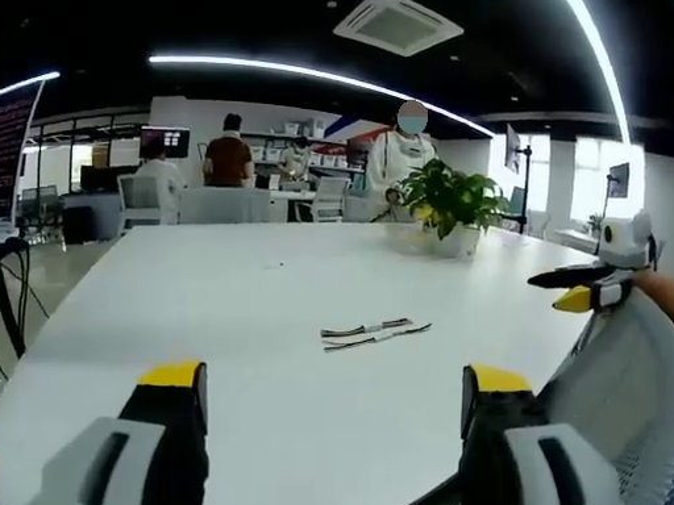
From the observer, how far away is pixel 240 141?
93.90 inches

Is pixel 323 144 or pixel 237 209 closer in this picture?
pixel 237 209

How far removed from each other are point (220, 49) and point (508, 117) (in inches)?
212.76

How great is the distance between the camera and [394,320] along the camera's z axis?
0.457 metres

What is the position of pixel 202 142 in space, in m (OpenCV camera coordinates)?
(-2.690, -2.155, 4.739)

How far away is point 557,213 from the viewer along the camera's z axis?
13.421 ft

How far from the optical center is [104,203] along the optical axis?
131.47 inches

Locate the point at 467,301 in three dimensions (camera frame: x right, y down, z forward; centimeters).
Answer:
(28.0, 10.8, 54.2)

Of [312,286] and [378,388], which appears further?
[312,286]

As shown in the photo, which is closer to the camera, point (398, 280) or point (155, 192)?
point (398, 280)

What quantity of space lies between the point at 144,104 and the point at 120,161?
4.251 feet

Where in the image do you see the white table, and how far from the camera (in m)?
(250, 308), 0.454 m

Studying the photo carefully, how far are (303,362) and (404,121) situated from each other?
1708 millimetres

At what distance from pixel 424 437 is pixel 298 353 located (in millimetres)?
194

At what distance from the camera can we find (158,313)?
0.380 meters

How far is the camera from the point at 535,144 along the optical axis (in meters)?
4.444

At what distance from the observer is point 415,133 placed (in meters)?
1.652

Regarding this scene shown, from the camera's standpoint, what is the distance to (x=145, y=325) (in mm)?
339
